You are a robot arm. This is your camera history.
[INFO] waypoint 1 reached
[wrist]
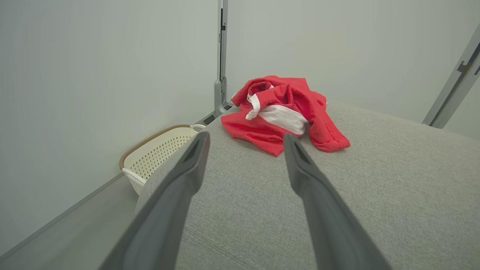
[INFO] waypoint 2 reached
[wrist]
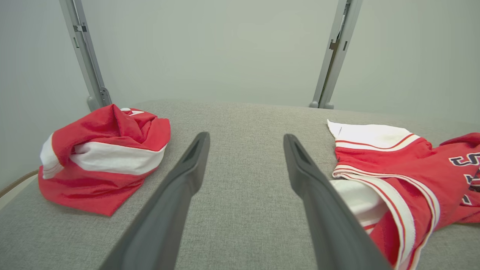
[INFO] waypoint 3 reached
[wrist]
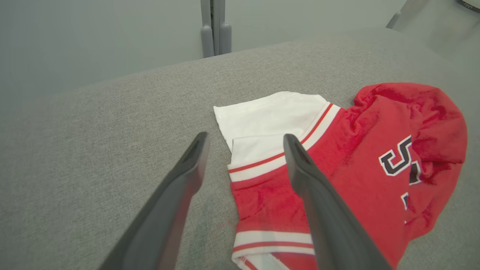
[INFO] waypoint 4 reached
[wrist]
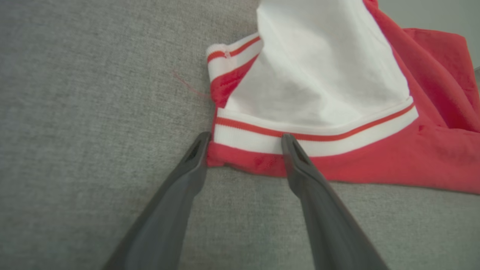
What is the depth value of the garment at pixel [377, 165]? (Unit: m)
0.130
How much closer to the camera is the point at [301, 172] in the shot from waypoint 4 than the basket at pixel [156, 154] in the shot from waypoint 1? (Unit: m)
0.606
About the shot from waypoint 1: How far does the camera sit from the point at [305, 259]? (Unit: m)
0.199
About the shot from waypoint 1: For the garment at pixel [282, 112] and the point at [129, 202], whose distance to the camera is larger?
point at [129, 202]
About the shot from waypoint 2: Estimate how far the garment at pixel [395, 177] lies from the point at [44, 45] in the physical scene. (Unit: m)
0.890
